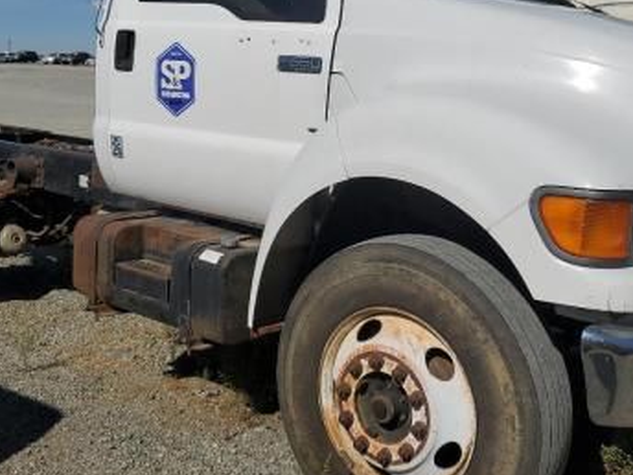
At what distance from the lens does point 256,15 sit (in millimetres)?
4162

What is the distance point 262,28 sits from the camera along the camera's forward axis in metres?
4.12

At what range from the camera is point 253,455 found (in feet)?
14.0

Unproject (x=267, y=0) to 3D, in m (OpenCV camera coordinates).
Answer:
(-0.20, -0.96, 4.18)

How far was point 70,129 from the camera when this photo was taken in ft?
69.2

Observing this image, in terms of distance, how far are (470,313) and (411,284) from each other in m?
0.23

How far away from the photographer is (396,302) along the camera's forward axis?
331cm

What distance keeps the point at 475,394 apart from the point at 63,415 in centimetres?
223

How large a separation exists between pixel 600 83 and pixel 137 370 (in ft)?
10.0

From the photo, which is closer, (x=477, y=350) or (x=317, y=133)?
(x=477, y=350)

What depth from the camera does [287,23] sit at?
13.3 feet

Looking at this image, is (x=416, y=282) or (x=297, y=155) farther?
(x=297, y=155)

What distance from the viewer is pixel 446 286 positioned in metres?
3.18

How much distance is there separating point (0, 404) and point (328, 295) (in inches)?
80.1

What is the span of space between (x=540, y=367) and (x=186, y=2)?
2.35 meters

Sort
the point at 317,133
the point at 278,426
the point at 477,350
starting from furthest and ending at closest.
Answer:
the point at 278,426 > the point at 317,133 > the point at 477,350

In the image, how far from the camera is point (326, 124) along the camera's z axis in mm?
3694

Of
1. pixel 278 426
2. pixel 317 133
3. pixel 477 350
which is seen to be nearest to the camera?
pixel 477 350

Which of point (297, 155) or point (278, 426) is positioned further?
point (278, 426)

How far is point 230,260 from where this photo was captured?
4.04m

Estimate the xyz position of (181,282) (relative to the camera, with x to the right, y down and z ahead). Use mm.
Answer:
(-542, 180, 4198)

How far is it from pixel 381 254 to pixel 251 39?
1.24 m

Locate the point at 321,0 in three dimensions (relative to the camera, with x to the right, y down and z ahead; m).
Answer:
(0.02, -0.90, 3.94)
